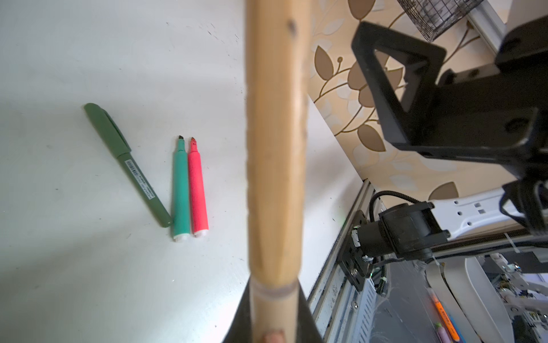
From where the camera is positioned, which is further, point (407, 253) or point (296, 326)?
point (407, 253)

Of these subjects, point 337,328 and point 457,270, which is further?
point 457,270

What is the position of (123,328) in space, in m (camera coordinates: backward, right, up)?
(-0.144, -0.113, -0.112)

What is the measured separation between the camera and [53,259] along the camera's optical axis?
0.448 feet

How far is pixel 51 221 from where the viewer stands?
14.4 cm

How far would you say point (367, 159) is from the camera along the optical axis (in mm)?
665

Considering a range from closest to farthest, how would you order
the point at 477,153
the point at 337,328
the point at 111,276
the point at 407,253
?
the point at 477,153 < the point at 111,276 < the point at 337,328 < the point at 407,253

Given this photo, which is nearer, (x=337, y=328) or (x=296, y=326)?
(x=296, y=326)

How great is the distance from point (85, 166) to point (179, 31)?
288 millimetres

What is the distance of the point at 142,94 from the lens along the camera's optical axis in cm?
24.0

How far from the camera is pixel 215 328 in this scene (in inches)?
7.22

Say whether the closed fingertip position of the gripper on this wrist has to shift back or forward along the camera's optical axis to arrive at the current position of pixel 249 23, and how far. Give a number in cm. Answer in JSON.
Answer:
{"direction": "back", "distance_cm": 5.2}

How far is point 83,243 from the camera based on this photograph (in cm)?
15.0

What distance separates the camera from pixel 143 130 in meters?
0.22

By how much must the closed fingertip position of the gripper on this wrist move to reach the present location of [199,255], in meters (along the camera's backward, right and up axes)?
(-0.107, -0.078, -0.034)

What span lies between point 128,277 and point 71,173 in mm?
95

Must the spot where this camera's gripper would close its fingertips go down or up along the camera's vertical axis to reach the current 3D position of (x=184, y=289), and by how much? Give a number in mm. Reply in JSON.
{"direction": "down", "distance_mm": 54}

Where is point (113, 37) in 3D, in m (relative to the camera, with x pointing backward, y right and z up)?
(-0.248, -0.208, 0.162)

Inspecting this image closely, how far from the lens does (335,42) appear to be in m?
0.63

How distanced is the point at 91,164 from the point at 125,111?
71 mm

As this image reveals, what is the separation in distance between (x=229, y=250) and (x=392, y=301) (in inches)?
15.89

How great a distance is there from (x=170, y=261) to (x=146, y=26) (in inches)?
12.85

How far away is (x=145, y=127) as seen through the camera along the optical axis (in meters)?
0.22

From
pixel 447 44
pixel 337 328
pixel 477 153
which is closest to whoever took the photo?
pixel 477 153

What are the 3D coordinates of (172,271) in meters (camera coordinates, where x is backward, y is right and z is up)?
(-0.180, -0.095, -0.089)

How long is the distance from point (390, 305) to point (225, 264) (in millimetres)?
385

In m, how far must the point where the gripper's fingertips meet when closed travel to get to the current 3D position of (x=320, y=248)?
0.27
